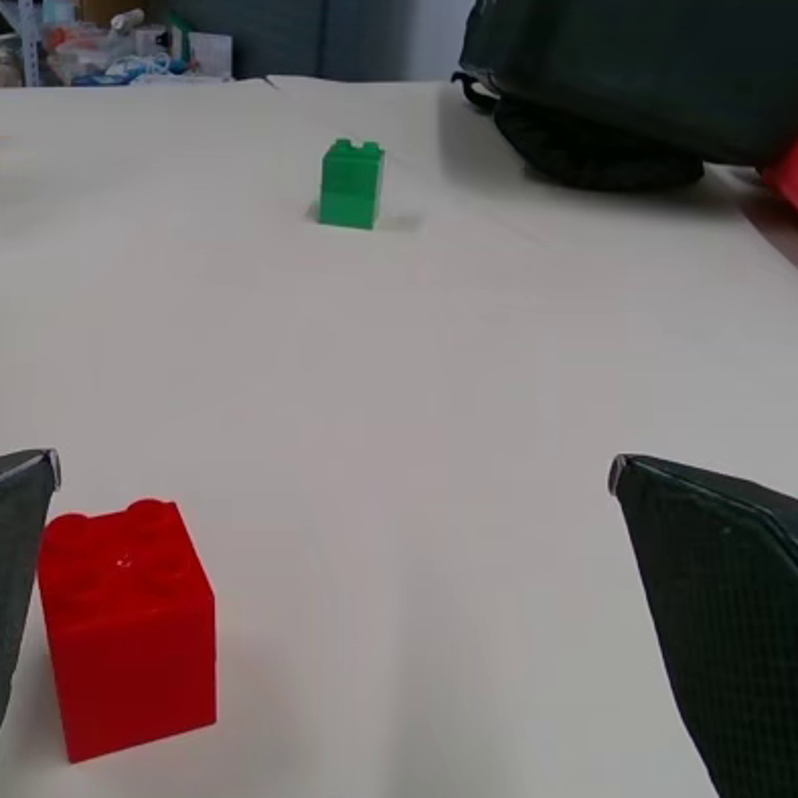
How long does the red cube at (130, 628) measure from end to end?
4.8 centimetres

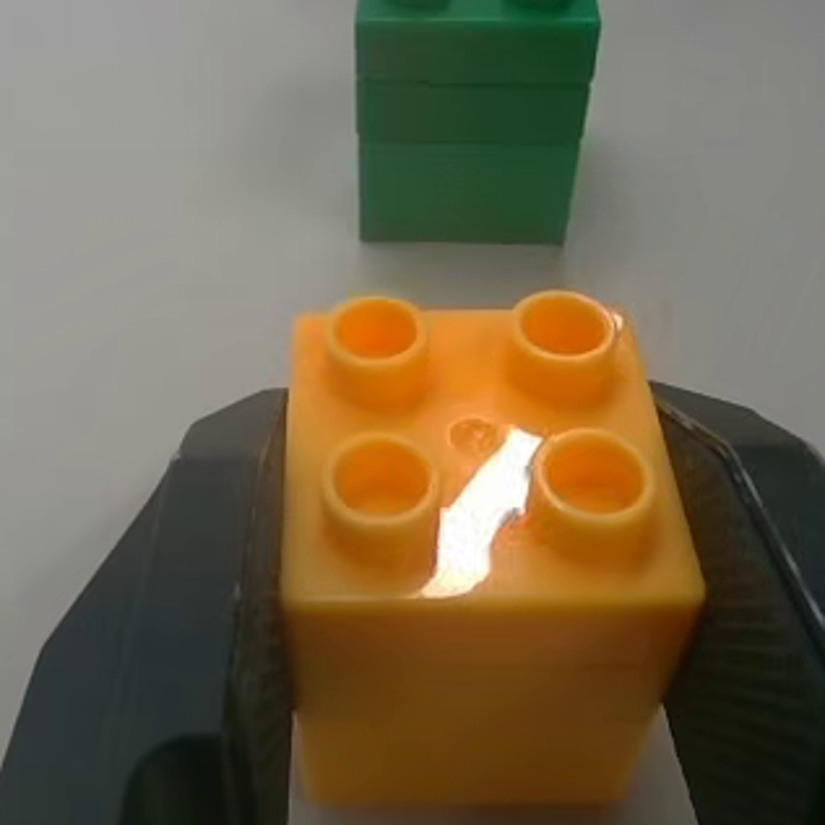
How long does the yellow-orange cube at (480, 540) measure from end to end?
4.3 centimetres

